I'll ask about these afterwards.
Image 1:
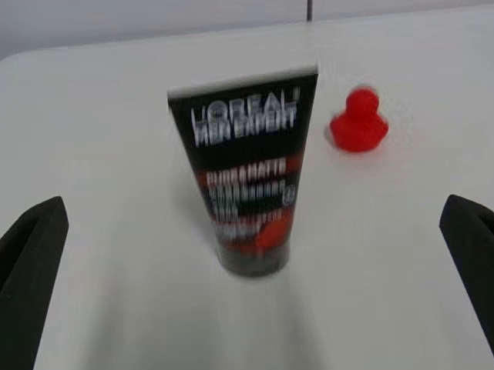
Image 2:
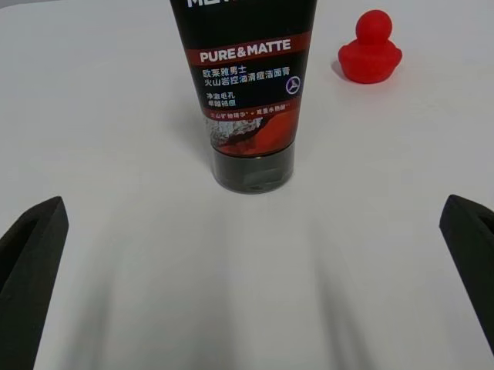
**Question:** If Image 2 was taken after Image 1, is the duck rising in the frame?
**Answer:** Yes.

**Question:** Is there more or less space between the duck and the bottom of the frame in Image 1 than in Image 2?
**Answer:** Less.

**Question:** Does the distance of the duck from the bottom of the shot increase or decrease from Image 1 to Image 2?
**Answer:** Increase.

